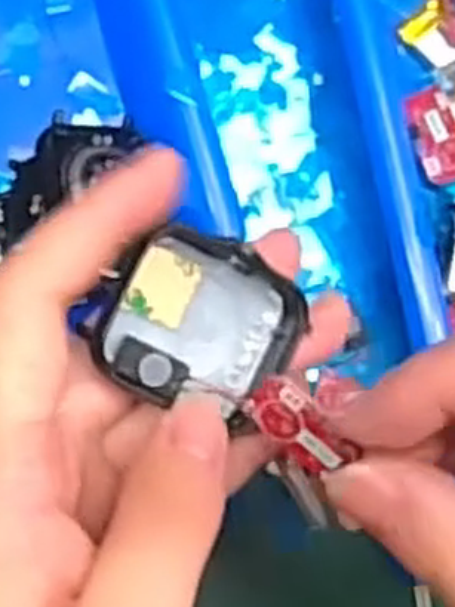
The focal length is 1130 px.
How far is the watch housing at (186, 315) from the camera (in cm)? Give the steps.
Edges: (117, 278), (287, 369)
Real size ≈ 4.2 cm
Size in the image = √((287 - 117)² + (369 - 278)²) = 193 px
Depth = focal length × real size / size in the image = 1130 × 4.2 / 193 = 24.6 cm
